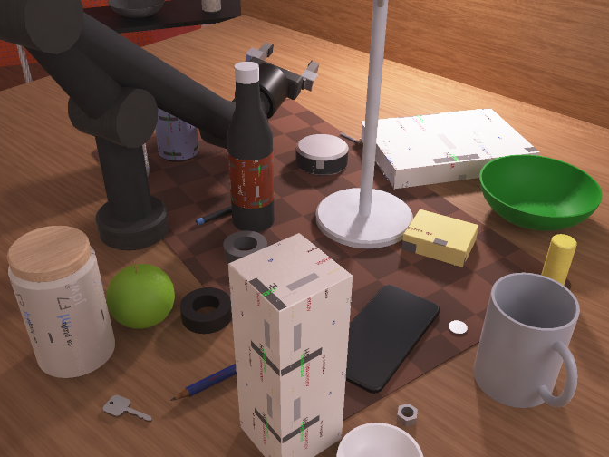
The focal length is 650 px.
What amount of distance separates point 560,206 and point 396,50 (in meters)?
0.61

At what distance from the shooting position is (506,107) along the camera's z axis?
1.26 meters

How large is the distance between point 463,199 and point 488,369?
37.7 cm

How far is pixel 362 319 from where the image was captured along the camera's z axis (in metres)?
0.76

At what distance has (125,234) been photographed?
852mm

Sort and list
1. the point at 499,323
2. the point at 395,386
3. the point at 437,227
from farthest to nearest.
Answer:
1. the point at 437,227
2. the point at 395,386
3. the point at 499,323

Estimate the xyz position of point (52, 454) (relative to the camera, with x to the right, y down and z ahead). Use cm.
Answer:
(-23.8, 21.3, 61.8)

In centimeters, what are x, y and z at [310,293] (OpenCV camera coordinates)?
(0.5, 4.9, 49.2)

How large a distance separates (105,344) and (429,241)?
1.380 ft

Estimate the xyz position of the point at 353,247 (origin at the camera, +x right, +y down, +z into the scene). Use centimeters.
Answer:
(6.7, 2.5, 87.8)

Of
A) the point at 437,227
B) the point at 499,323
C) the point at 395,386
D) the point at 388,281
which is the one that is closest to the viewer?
the point at 499,323

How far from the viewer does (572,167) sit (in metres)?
0.97

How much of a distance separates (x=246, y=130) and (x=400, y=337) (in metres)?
0.32

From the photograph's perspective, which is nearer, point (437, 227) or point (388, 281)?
point (388, 281)

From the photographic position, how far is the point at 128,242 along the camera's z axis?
33.84 inches

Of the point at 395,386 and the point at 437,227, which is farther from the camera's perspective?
the point at 437,227

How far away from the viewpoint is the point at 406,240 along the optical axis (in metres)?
0.87

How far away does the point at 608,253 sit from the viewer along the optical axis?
879mm

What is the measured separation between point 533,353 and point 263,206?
416 mm

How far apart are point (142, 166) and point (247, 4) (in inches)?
38.21

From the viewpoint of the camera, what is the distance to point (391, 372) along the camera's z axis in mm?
690

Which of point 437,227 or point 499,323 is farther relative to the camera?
point 437,227

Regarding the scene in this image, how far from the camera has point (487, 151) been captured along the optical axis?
40.79 inches
